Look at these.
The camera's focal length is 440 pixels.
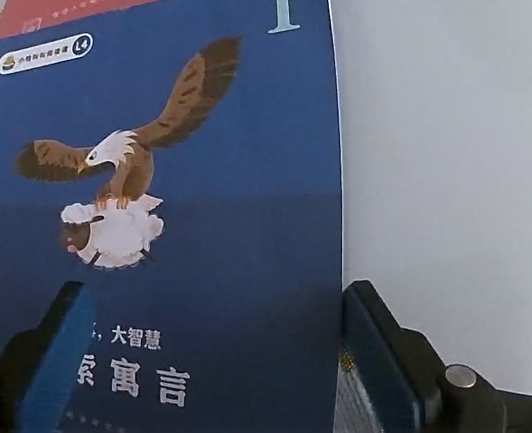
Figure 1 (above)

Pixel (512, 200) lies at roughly 4.6 inches from the camera.
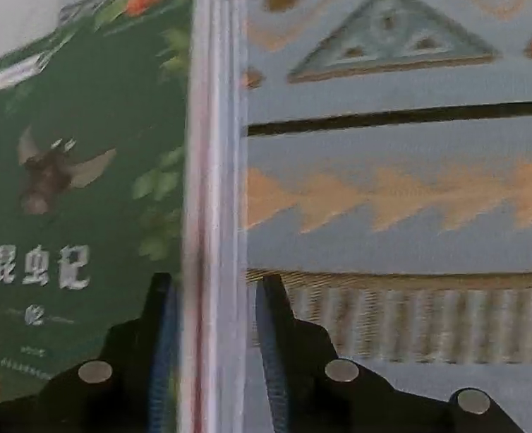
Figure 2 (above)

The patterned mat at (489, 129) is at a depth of 5.5 inches.
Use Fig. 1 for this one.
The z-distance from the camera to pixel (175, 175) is 5.8 inches.
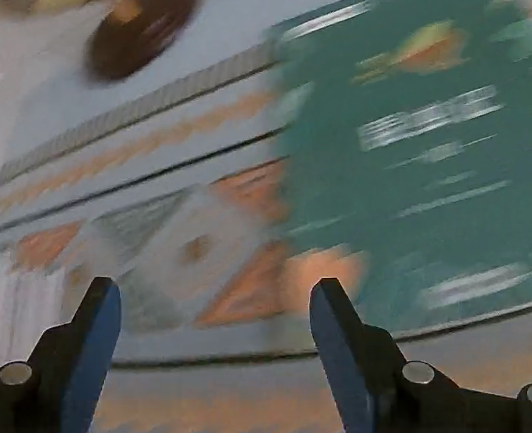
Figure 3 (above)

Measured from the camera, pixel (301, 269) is 8.3 inches away.
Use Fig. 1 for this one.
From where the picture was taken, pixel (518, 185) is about 4.6 inches away.
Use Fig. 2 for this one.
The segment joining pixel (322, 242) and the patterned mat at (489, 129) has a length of 2.9 inches.
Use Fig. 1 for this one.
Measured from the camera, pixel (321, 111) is 5.3 inches away.
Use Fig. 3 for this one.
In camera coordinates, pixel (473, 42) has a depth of 8.4 inches.
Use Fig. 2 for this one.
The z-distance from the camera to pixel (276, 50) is 7.1 inches.
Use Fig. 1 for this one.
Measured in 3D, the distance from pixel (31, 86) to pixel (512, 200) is 7.7 inches.
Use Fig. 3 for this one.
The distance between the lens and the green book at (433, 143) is 8.0 inches.
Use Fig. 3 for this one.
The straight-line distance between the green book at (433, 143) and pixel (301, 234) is 3.2 inches.
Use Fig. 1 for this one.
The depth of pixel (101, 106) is 6.3 inches.
